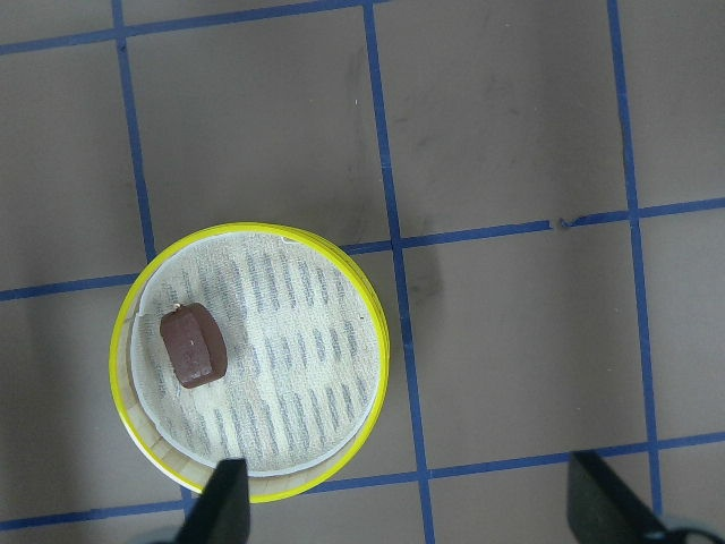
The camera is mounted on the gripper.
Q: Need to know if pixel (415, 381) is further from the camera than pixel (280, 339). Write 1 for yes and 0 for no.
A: 1
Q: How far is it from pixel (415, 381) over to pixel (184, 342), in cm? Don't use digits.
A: Twenty-three centimetres.
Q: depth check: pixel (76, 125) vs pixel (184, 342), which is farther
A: Pixel (76, 125).
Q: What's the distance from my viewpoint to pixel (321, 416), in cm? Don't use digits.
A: Forty-five centimetres.
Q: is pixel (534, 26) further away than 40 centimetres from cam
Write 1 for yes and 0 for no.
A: 1
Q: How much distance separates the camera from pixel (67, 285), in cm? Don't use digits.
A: Fifty-three centimetres.
